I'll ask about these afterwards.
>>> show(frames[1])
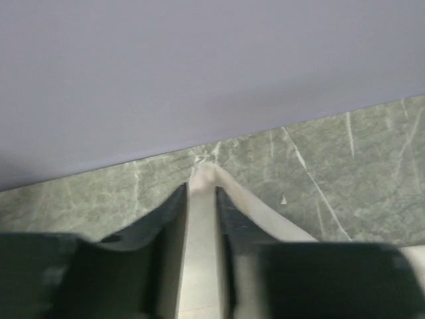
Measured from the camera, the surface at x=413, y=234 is 29 cm away.
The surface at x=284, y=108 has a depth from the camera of 31 cm.
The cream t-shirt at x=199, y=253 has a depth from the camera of 28 cm.
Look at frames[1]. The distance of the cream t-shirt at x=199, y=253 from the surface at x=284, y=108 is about 19 cm.
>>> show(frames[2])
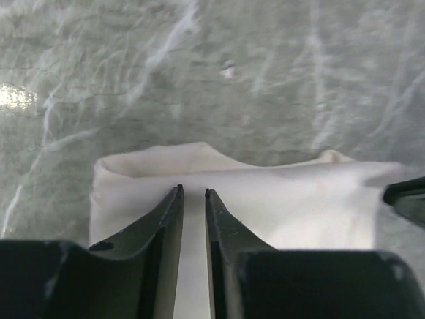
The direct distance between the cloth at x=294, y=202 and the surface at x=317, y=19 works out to 15 cm.
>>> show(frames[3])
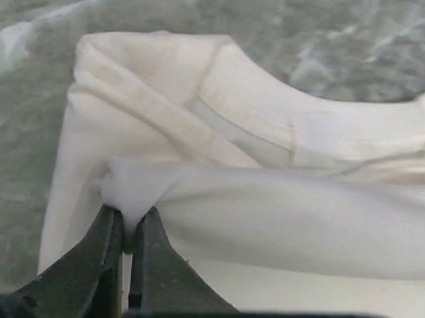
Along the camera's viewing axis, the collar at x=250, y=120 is 22 cm out.
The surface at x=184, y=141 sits 20 cm from the camera.
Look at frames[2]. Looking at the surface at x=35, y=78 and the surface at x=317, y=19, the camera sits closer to the surface at x=35, y=78.
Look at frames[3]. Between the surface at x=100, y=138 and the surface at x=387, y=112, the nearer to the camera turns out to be the surface at x=100, y=138.
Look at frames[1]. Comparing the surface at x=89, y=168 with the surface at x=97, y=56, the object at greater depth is the surface at x=89, y=168.
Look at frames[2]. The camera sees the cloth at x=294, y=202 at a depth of 23 cm.
